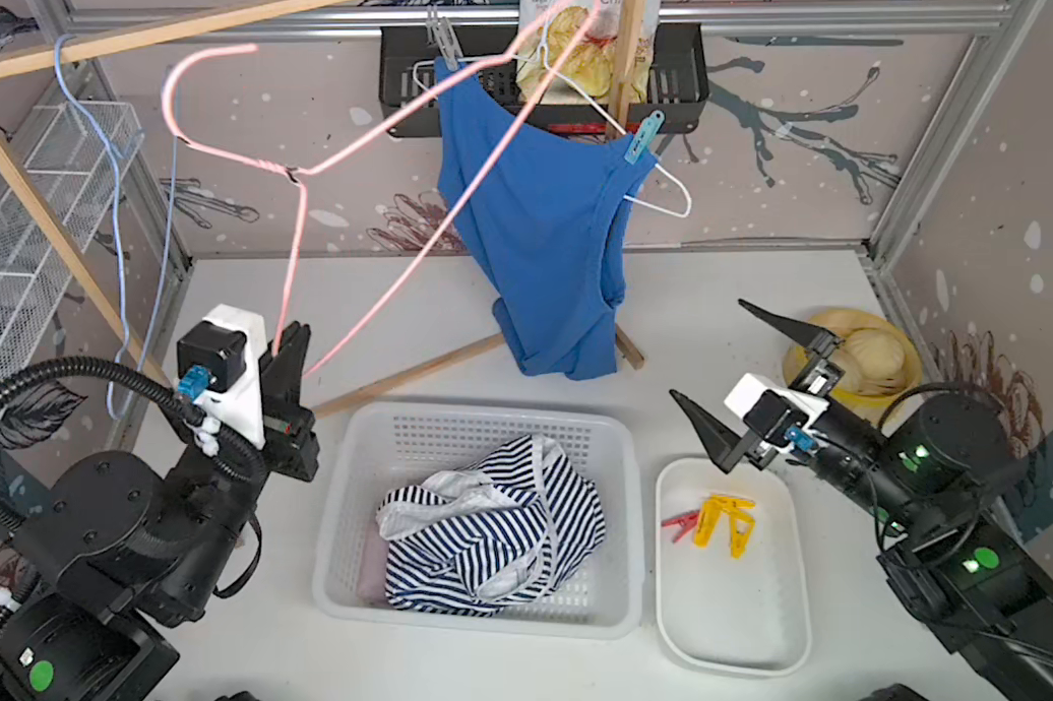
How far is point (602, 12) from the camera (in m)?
0.870
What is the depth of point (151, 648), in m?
0.413
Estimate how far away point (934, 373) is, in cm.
114.4
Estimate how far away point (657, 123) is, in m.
0.708
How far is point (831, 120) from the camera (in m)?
1.129
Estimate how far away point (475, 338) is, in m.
1.115
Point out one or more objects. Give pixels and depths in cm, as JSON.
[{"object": "yellow clothespin on pink top", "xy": [741, 522], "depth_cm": 93.4}, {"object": "grey clothespin", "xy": [452, 53], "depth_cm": 81.7}, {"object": "red clothespin", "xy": [684, 523], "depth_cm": 92.2}, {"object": "blue white striped tank top", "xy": [506, 532], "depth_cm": 77.7}, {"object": "teal clothespin", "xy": [644, 133], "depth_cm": 70.9}, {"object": "white perforated plastic basket", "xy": [376, 447], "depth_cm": 92.1}]
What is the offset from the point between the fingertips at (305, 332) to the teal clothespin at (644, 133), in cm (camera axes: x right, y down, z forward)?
28.7, -18.8, 15.1
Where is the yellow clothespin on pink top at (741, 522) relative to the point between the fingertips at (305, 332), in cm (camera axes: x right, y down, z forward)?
45.6, 24.9, 37.7
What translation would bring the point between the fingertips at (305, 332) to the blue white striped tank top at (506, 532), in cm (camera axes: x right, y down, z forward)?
15.6, 21.6, 21.9
